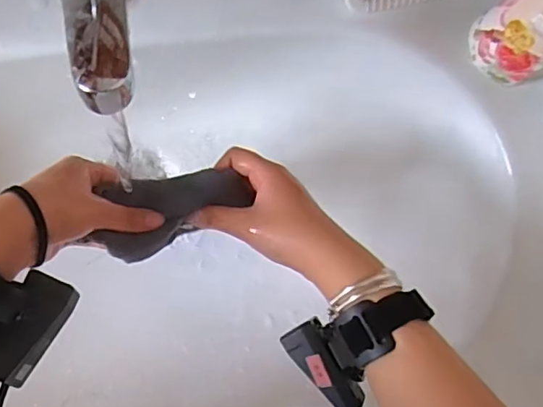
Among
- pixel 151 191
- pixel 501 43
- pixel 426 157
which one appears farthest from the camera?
pixel 426 157

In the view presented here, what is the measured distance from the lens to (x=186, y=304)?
52.9 centimetres

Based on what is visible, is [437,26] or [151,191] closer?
[151,191]

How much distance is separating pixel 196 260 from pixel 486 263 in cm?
26.3

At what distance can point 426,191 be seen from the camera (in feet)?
1.746

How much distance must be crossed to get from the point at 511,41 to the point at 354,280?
8.76 inches

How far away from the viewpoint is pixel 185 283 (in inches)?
21.23

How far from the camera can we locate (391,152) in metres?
0.549

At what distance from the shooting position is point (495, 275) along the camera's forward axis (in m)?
0.493

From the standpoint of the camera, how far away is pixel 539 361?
1.569 ft

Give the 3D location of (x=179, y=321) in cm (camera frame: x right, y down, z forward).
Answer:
(-8.9, 11.4, 51.9)

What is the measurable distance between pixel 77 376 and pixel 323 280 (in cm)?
23.7

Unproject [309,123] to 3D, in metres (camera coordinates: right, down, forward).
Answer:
(0.034, -0.076, 0.561)

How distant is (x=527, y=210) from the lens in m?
0.488

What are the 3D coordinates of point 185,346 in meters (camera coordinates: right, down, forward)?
(-0.081, 0.134, 0.501)

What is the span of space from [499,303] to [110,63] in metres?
0.373

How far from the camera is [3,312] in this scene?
0.947 ft

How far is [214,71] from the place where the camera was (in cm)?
53.4

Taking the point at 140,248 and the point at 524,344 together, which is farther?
the point at 524,344

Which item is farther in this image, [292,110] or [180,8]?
[292,110]

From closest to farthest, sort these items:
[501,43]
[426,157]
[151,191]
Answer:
[151,191], [501,43], [426,157]

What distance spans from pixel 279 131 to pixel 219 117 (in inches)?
2.41

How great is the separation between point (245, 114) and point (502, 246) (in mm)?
262
